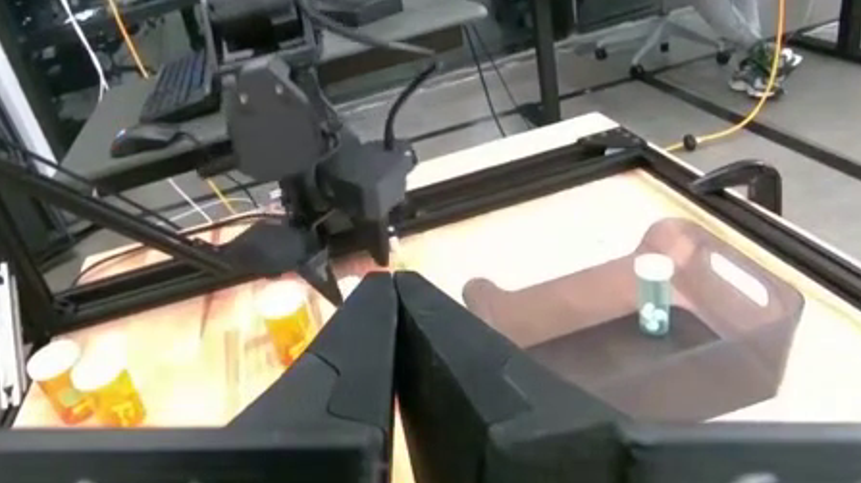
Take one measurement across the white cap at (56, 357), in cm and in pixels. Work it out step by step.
Actual span ≈ 4.7 cm
Edges: (27, 372), (77, 347)
Span in the image = sqrt((77 - 27)^2 + (372 - 347)^2) = 56 px
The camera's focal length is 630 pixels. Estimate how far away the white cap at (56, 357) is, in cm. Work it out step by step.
Depth = focal length * actual span / span in the image = 630 * 4.7 / 56 = 52.9 cm
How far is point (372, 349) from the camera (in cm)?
7.4
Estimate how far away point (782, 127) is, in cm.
227.9
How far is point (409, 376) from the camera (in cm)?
8.5
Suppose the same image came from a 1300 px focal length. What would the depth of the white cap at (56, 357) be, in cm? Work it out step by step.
Depth = focal length * actual span / span in the image = 1300 * 4.7 / 56 = 109.1 cm
